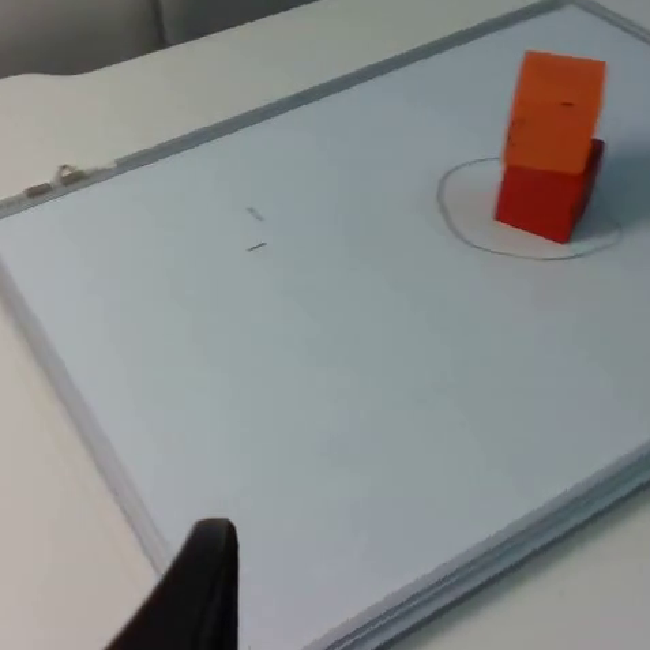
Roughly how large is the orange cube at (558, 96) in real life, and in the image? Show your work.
Physical span ≈ 6.7 cm
Edge pixels: (545, 169), (566, 56)
Apparent span = √((566 - 545)² + (169 - 56)²) = 115 px
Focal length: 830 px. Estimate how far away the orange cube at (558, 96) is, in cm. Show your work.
Distance = focal length · physical span / apparent span = 830 · 6.7 / 115 = 48.4 cm
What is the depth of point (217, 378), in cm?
48.9
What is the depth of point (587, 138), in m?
0.493
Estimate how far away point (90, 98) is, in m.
0.699
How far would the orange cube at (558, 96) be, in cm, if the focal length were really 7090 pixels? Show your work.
Distance = focal length · physical span / apparent span = 7090 · 6.7 / 115 = 413.1 cm
